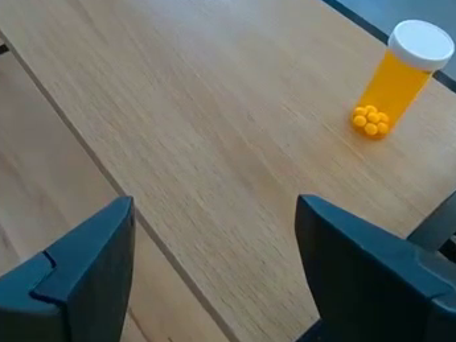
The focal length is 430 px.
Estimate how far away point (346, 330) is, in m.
0.082
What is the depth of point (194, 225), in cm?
19.7
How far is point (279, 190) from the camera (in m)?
0.209
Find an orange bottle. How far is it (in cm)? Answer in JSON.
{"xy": [399, 79], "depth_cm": 20.0}
